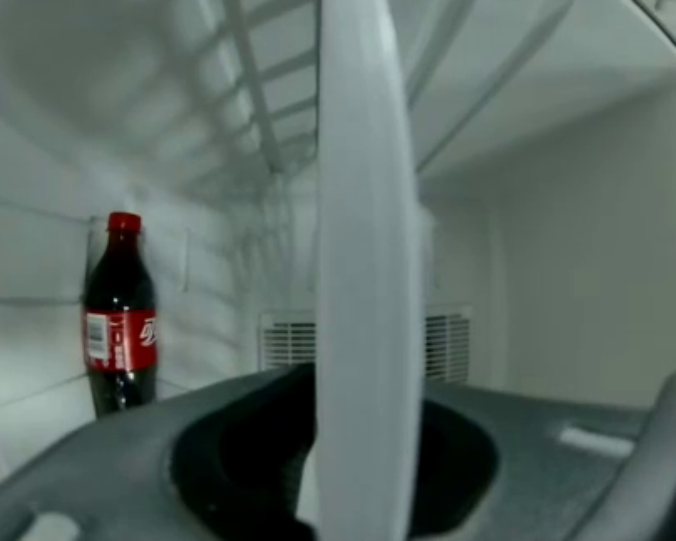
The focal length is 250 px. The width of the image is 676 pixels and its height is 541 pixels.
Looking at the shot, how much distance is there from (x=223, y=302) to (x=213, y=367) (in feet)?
0.221

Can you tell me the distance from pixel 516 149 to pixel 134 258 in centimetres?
33.9

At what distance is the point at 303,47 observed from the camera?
8.2 centimetres

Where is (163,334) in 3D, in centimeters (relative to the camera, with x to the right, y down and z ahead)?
(-16.9, 6.7, 21.3)

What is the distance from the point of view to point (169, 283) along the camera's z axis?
0.219 meters

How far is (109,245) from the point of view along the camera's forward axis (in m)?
0.171

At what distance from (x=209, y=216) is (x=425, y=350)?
265mm

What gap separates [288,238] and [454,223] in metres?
0.184

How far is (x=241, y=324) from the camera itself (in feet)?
0.785

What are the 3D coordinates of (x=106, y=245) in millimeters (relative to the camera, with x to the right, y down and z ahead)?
(-210, -18, 175)

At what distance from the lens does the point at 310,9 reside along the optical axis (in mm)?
64

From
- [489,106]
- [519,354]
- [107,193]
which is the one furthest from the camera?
[519,354]

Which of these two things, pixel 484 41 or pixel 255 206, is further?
pixel 255 206

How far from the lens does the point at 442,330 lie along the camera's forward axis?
26.7 centimetres

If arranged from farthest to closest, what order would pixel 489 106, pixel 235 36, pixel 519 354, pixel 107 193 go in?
pixel 519 354, pixel 107 193, pixel 489 106, pixel 235 36

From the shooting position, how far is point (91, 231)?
16.2 cm

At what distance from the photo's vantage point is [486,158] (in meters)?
0.186

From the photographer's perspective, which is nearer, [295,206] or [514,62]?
[514,62]

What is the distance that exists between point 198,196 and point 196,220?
24 millimetres

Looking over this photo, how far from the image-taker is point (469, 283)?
0.885 feet

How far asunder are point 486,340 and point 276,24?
0.322m

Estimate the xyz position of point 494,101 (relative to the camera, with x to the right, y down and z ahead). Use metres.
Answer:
(0.094, -0.095, 0.117)

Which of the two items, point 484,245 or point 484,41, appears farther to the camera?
point 484,245
